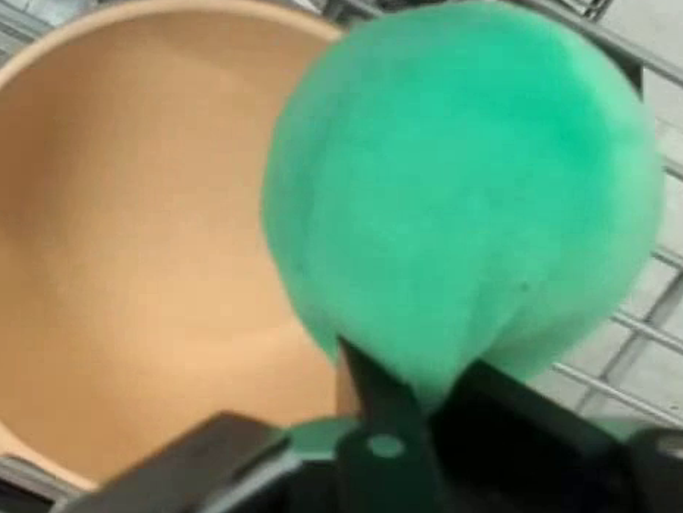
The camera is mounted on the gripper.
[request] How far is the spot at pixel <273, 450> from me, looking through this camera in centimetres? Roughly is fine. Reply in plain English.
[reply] The distance from the camera to the spot at pixel <273, 450> comes out to 12 cm.
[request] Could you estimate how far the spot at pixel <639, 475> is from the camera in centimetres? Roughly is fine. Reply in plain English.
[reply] The spot at pixel <639, 475> lies at roughly 12 cm from the camera.
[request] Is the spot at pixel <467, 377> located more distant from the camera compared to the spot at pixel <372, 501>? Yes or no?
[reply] yes
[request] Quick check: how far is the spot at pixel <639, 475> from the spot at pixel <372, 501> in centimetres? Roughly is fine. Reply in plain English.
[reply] The distance from the spot at pixel <639, 475> to the spot at pixel <372, 501> is 3 cm.
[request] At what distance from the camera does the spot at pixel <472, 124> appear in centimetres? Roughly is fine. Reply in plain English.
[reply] The image puts the spot at pixel <472, 124> at a depth of 18 cm.
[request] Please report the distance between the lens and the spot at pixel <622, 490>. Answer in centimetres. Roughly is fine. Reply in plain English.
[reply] The spot at pixel <622, 490> appears at a camera distance of 12 cm.
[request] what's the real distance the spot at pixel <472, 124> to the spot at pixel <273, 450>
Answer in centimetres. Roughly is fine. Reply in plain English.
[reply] Going straight from the spot at pixel <472, 124> to the spot at pixel <273, 450> covers 8 cm.
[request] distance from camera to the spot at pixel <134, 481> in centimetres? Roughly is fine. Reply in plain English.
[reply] The range from the camera to the spot at pixel <134, 481> is 11 cm.
